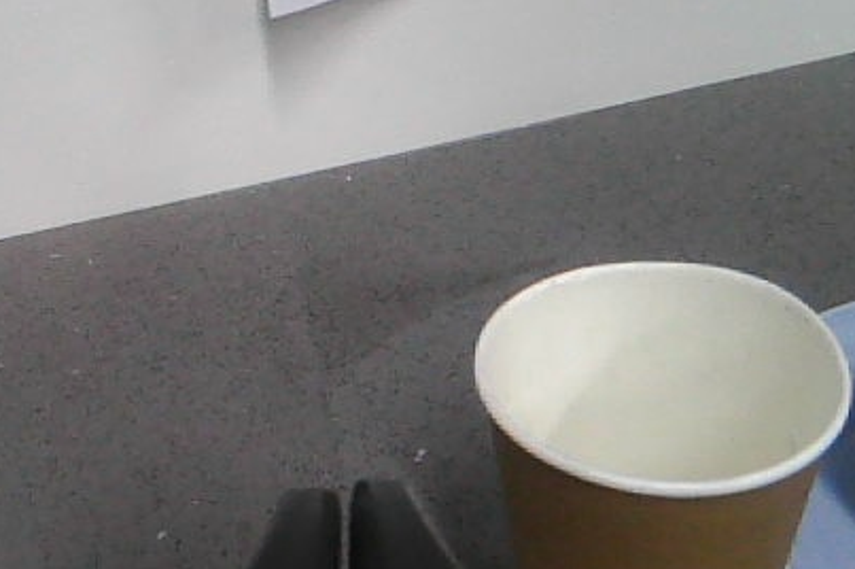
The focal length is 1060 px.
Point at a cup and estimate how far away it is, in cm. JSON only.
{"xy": [665, 398], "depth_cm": 30.8}
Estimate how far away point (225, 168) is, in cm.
63.5
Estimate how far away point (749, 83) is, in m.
0.671
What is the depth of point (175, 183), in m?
0.631
